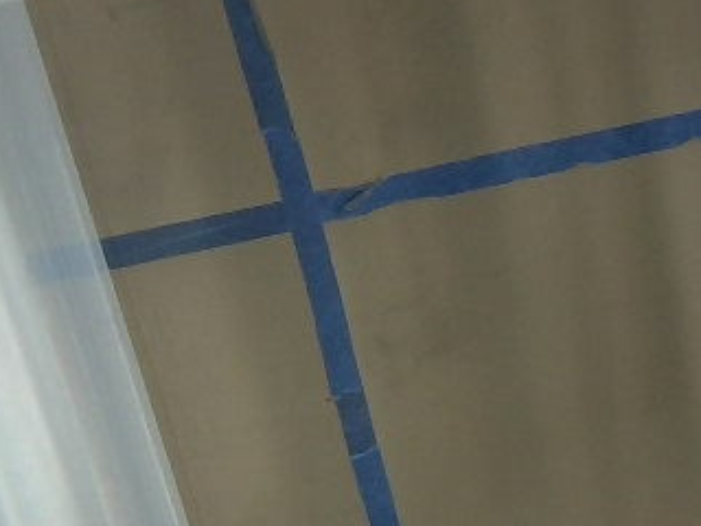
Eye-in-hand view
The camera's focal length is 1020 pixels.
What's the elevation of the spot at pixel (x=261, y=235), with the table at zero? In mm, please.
0 mm
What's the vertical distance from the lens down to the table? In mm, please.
307 mm
